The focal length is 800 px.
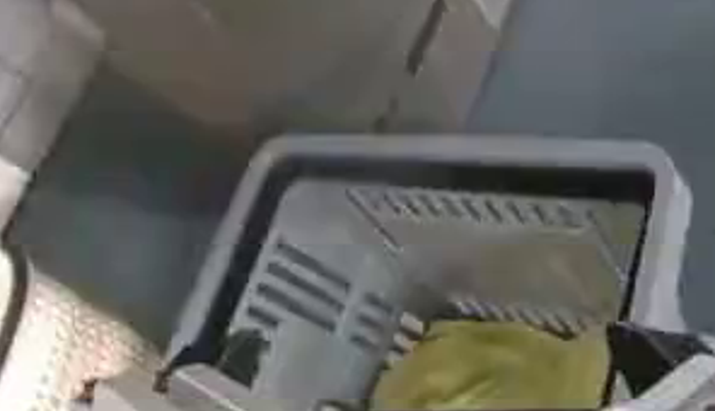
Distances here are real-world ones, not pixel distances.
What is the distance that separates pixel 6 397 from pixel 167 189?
1.090ft

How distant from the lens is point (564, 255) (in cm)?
44.9

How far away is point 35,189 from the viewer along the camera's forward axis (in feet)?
3.681

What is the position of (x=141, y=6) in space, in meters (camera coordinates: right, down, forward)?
(-0.137, -0.127, 0.510)

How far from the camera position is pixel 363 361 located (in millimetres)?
571

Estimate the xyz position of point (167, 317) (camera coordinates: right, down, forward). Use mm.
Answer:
(-194, 114, 841)

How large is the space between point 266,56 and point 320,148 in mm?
121

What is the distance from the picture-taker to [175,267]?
867 millimetres

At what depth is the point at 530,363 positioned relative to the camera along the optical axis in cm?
53.4

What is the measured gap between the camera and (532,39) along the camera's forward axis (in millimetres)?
719

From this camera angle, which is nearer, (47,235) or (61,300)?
(61,300)

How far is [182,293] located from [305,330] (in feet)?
1.111

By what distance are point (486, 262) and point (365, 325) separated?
0.368 feet

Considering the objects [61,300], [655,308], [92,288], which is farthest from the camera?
[92,288]

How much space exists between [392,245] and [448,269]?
0.041 metres

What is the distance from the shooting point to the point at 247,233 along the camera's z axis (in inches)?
20.06

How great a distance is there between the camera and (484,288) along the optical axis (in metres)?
0.540

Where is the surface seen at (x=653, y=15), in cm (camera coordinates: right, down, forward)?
(24.9, -15.9, 64.9)

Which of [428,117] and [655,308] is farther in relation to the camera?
[428,117]

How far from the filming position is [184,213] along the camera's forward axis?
0.896 metres

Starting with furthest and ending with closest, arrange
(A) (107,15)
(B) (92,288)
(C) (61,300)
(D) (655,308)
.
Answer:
1. (B) (92,288)
2. (C) (61,300)
3. (A) (107,15)
4. (D) (655,308)

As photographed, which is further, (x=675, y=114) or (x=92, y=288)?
(x=92, y=288)

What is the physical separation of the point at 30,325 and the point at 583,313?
0.429 meters
